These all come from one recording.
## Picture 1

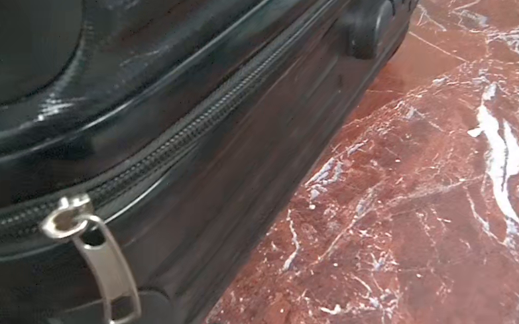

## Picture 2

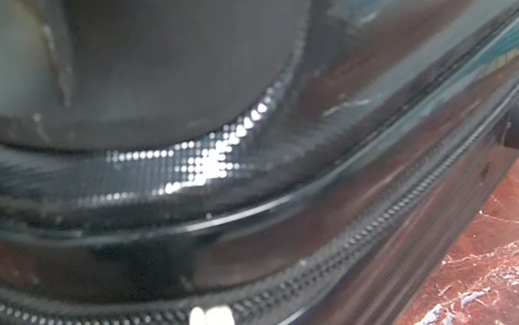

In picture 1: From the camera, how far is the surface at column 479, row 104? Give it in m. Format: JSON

{"value_m": 0.322}

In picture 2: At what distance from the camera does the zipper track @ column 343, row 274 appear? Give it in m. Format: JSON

{"value_m": 0.110}

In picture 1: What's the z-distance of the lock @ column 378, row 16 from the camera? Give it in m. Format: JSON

{"value_m": 0.257}

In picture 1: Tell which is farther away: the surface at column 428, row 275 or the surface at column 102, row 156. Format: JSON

{"value": "surface at column 428, row 275"}

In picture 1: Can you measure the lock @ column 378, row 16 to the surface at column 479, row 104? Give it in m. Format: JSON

{"value_m": 0.110}

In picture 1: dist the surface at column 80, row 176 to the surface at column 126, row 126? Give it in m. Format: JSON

{"value_m": 0.018}

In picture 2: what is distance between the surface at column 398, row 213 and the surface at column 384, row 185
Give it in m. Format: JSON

{"value_m": 0.019}

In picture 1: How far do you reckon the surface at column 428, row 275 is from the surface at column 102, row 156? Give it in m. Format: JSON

{"value_m": 0.177}

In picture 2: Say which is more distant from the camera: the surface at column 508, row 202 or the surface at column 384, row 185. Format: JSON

{"value": "surface at column 508, row 202"}

